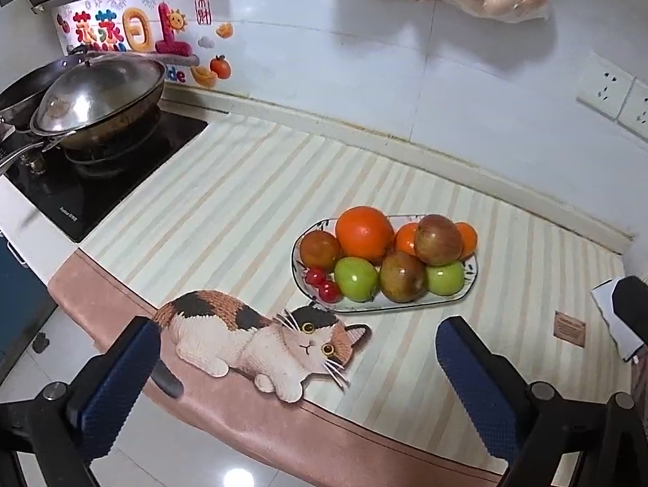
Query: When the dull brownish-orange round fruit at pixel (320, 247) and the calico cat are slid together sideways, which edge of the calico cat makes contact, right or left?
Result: Right
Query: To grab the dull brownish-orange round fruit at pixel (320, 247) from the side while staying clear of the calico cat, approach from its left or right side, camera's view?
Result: Right
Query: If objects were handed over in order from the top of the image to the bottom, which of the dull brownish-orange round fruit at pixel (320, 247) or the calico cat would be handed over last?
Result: The calico cat
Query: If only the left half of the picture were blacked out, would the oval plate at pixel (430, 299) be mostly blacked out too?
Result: No
